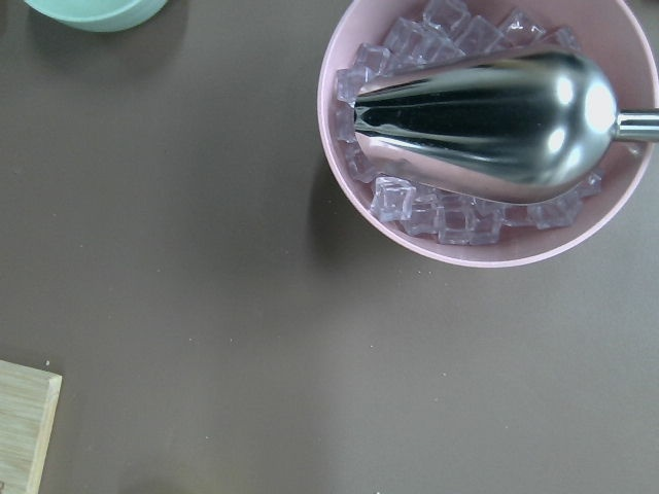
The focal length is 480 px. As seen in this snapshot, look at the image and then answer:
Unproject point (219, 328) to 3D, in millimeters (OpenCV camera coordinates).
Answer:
(-89, 67, 381)

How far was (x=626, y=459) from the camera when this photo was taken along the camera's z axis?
0.361 m

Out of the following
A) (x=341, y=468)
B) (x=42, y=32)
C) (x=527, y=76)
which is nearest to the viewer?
(x=527, y=76)

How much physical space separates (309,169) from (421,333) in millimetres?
158

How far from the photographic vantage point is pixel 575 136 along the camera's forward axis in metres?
0.261

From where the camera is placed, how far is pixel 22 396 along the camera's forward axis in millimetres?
370

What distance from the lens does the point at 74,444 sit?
15.01 inches

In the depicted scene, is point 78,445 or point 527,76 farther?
point 78,445

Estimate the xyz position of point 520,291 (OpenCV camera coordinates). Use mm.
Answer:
(148, 36, 371)

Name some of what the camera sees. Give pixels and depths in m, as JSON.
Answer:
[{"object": "scoop", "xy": [485, 124], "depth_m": 0.273}]

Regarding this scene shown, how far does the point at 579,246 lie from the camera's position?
0.371 metres

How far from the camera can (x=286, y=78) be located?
1.273 ft

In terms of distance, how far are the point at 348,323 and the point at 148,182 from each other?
0.652 feet

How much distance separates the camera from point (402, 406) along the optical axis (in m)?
0.371

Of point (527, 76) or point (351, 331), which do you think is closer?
point (527, 76)

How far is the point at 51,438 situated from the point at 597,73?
1.525 feet

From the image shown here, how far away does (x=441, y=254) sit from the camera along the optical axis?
28.3 cm

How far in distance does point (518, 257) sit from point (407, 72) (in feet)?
0.440
